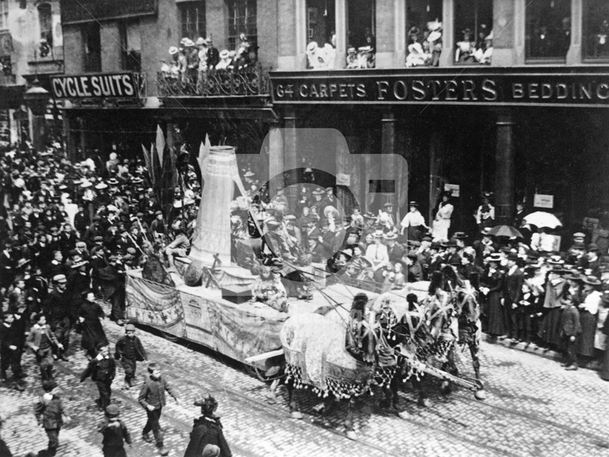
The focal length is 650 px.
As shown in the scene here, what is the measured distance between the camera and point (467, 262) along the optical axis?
13.0 metres

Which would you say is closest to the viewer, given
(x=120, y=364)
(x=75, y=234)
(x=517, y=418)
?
(x=517, y=418)

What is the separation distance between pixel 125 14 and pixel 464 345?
30.3 ft

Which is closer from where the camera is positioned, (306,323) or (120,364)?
(306,323)

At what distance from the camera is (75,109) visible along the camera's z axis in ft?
48.8

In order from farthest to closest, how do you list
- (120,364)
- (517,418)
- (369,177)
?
(369,177) → (120,364) → (517,418)

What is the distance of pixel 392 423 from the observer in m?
9.30

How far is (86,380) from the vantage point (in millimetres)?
10908

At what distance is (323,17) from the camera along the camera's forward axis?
52.0 ft

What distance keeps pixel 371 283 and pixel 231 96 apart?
20.9 feet

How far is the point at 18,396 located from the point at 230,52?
946cm

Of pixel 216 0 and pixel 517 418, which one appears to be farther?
pixel 216 0

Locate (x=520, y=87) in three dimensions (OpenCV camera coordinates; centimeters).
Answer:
(484, -315, 1458)

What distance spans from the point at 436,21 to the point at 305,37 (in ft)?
10.5

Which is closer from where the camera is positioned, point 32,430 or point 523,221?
point 32,430

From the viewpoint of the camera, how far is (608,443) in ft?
28.3

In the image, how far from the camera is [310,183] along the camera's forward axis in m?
17.6

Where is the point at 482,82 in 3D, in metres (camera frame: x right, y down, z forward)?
(4.09, -3.35, 14.97)

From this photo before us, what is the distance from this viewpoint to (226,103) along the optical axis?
1675 cm

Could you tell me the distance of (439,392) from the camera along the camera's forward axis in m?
10.2

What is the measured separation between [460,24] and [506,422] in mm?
9924

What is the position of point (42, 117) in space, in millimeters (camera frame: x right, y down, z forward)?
(-6187, -2608, 15370)

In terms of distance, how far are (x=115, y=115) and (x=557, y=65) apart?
32.1 ft
